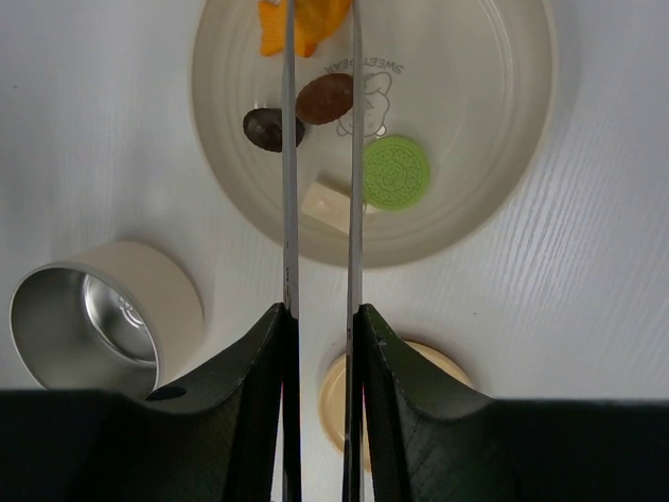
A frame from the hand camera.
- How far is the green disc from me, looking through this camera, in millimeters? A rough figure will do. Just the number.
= 242
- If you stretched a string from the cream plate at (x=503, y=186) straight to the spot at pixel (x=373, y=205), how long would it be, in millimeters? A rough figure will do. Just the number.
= 73
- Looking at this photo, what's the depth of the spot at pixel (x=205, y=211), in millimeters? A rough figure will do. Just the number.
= 290
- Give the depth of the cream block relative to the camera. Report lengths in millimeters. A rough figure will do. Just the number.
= 251
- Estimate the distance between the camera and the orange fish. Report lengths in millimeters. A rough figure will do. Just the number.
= 221
